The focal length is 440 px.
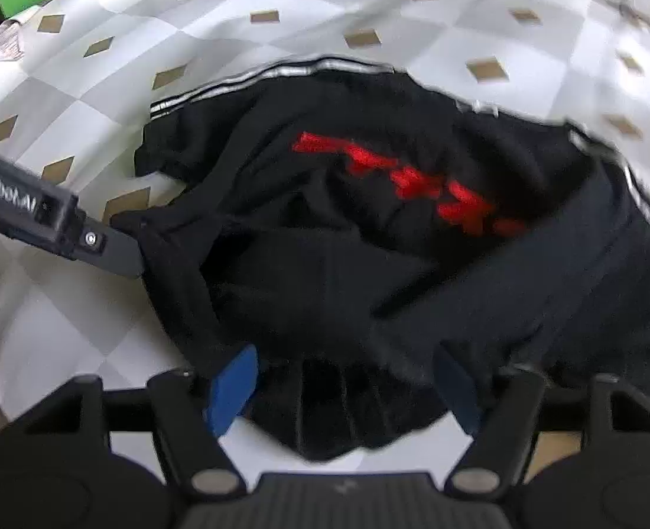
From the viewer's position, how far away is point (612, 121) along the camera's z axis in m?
0.404

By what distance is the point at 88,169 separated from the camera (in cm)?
39.9

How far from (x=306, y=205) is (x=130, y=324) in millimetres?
149

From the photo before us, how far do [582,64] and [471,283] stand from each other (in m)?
0.447

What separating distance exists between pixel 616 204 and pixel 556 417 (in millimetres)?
269

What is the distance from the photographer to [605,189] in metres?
0.279

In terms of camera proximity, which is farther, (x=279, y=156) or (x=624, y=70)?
(x=624, y=70)

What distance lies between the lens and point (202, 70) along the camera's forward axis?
1.549 feet

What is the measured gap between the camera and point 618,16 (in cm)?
55.9

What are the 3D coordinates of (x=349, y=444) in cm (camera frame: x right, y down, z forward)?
(1.2, 9.2, 21.2)

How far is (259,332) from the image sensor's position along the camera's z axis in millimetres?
211

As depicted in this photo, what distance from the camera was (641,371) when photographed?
0.212m

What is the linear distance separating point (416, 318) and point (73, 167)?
0.398 metres

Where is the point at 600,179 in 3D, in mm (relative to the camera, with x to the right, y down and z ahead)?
(207, -63, 281)

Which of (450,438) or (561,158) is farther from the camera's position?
(561,158)

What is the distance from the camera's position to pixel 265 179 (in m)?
0.334

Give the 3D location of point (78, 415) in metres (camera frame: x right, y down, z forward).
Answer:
(-0.052, 0.032, 0.079)

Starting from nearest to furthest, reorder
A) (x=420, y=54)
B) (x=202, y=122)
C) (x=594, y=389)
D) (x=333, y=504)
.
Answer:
(x=333, y=504) < (x=594, y=389) < (x=202, y=122) < (x=420, y=54)

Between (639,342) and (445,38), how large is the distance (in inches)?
17.70

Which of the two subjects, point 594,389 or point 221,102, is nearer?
point 594,389

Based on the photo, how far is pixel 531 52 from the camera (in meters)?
0.476

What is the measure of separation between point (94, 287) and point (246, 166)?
152mm

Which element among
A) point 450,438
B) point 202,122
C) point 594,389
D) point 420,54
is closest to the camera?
point 594,389
